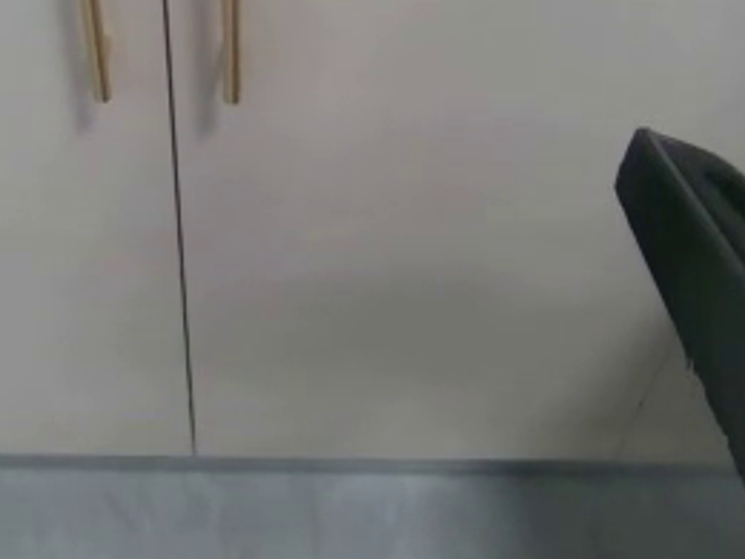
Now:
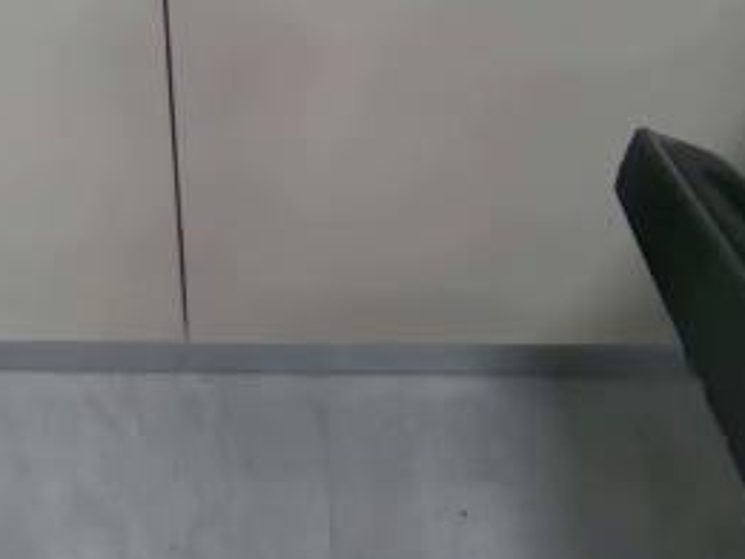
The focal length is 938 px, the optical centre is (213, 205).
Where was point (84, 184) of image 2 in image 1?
[108, 341]
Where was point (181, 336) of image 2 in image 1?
[189, 449]
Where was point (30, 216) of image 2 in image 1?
[61, 364]
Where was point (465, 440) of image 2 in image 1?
[438, 537]
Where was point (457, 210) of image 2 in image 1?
[425, 361]
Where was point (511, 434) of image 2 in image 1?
[479, 532]
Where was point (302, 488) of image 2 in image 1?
out of view
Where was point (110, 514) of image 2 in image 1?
out of view
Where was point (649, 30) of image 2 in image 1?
[580, 234]
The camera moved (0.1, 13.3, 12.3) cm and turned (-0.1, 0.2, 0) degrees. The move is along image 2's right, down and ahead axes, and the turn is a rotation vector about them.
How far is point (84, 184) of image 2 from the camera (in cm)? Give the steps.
Same point in image 1: (108, 341)
Lens distortion: small
Corrected for the turn = (108, 341) rotated by (0.1, -0.2, 0) degrees = (105, 339)
Shift in y = 339 − 184 = 155 px
Pixels from centre = 339 − 205 = 134 px
Depth = (focal length × move down − pixels from centre × move ahead) / shift = (938 × 13.3 − 134 × 12.3) / 155 = (12475.4 − 1648.2) / 155 = 10827.2 / 155 = 69.9 cm
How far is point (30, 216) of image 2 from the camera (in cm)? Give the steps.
Same point in image 1: (61, 364)
Lens distortion: small
Corrected for the turn = (61, 364) rotated by (0.1, -0.2, 0) degrees = (58, 362)
Shift in y = 362 − 216 = 146 px
Pixels from centre = 362 − 205 = 157 px
Depth = (focal length × move down − pixels from centre × move ahead) / shift = (938 × 13.3 − 157 × 12.3) / 146 = (12475.4 − 1931.1) / 146 = 10544.3 / 146 = 72.2 cm
